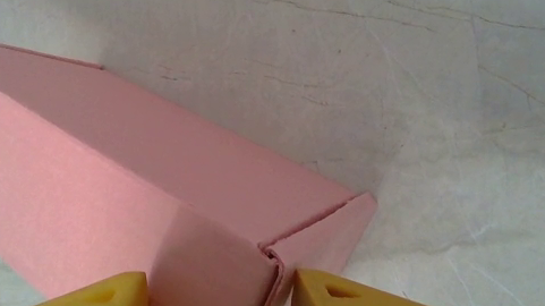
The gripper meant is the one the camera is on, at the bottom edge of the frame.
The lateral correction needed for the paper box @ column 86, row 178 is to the left.
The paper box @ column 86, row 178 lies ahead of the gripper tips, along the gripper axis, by 2.0 cm.
